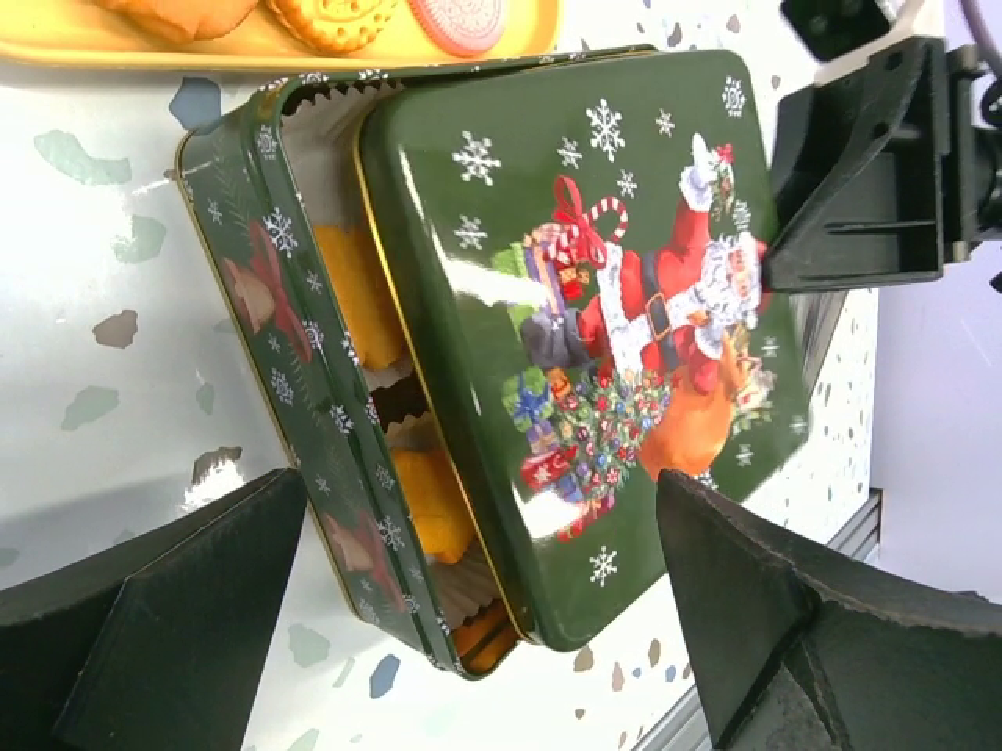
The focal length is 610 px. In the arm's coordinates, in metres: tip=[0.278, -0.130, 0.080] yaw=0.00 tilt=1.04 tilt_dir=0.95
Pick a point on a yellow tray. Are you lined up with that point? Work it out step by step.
Yellow tray: at (43, 32)
Going straight down, the gripper lands at: (327, 445)
Error right in the picture ≈ -0.072 m
Error up in the picture ≈ 0.102 m
Picture right, in the arm's axes = (cos(yaw), sin(yaw)) = (cos(0.00), sin(0.00)) = (1.000, 0.000)
Picture up, in the arm's axes = (-sin(yaw), cos(yaw)) = (0.000, 1.000)
Move = error right × picture right + error up × picture up = -0.072 × (1.000, 0.000) + 0.102 × (0.000, 1.000) = (-0.072, 0.102) m
Goal = tip + move = (0.278, -0.130) + (-0.072, 0.102) = (0.206, -0.028) m
Length of the move = √((-0.072)² + 0.102²) = 0.125 m
Lined up (within 0.02 m)? 0.125 ≥ 0.02, so no
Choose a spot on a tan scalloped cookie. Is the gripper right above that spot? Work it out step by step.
Tan scalloped cookie: at (338, 27)
Going straight down, the gripper lands at: (327, 445)
Error right in the picture ≈ -0.005 m
Error up in the picture ≈ 0.124 m
Picture right, in the arm's axes = (cos(yaw), sin(yaw)) = (cos(0.00), sin(0.00)) = (1.000, 0.000)
Picture up, in the arm's axes = (-sin(yaw), cos(yaw)) = (0.000, 1.000)
Move = error right × picture right + error up × picture up = -0.005 × (1.000, 0.000) + 0.124 × (0.000, 1.000) = (-0.005, 0.124) m
Goal = tip + move = (0.278, -0.130) + (-0.005, 0.124) = (0.273, -0.006) m
Length of the move = √((-0.005)² + 0.124²) = 0.124 m
Lined up (within 0.02 m)? 0.124 ≥ 0.02, so no
